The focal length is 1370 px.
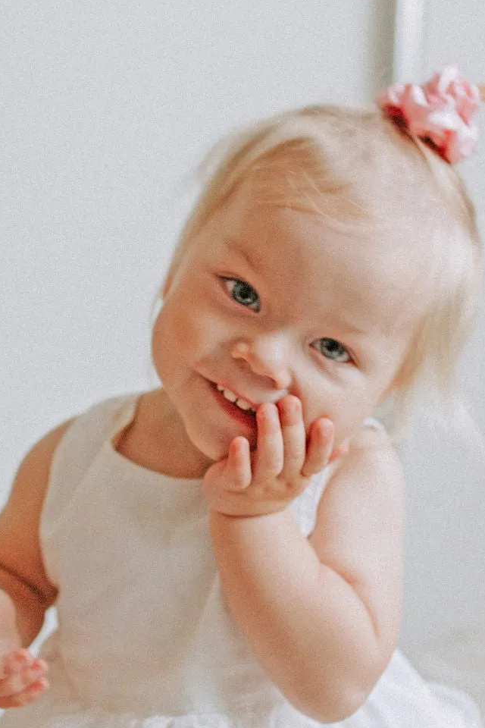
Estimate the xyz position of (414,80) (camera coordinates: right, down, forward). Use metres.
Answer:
(0.23, -0.37, 1.81)

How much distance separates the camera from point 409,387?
100cm

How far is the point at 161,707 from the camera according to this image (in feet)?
3.10

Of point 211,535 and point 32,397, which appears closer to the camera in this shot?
point 211,535

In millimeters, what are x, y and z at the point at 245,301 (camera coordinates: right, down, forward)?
(2, -41, 901)

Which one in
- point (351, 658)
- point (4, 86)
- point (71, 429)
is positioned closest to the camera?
point (351, 658)

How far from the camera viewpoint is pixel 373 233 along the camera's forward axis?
2.88ft

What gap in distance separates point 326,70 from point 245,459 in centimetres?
107

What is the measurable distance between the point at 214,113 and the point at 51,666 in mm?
930

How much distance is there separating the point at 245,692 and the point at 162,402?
22cm

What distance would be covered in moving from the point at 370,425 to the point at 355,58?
885mm

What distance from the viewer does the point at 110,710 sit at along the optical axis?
97 cm

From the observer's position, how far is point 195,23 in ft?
5.70

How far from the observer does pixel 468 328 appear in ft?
3.22

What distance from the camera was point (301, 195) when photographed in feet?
2.89

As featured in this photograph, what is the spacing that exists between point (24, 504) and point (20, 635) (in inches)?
4.1

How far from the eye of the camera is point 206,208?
0.99 meters

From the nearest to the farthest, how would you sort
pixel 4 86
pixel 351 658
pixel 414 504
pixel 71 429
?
1. pixel 351 658
2. pixel 71 429
3. pixel 4 86
4. pixel 414 504

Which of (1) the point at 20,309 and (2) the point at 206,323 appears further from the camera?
(1) the point at 20,309

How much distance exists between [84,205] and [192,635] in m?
0.90

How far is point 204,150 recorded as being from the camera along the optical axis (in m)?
1.76

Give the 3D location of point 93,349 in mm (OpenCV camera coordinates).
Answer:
(-191, -18, 1770)

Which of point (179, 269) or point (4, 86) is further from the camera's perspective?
point (4, 86)
